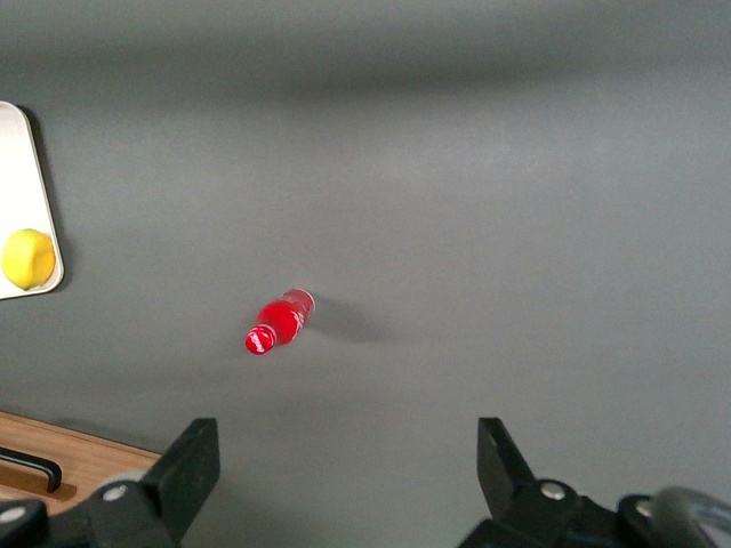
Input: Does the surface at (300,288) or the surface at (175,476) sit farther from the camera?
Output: The surface at (300,288)
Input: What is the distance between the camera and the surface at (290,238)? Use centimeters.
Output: Roughly 63.2 centimeters
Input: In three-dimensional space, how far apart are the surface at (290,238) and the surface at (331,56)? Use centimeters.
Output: Roughly 24.4 centimeters
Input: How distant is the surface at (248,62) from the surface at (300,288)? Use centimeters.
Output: Roughly 30.8 centimeters
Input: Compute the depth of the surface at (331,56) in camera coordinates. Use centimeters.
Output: Roughly 59.0 centimeters
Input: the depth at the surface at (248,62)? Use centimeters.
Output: Roughly 59.5 centimeters
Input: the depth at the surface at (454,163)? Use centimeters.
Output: Roughly 60.8 centimeters
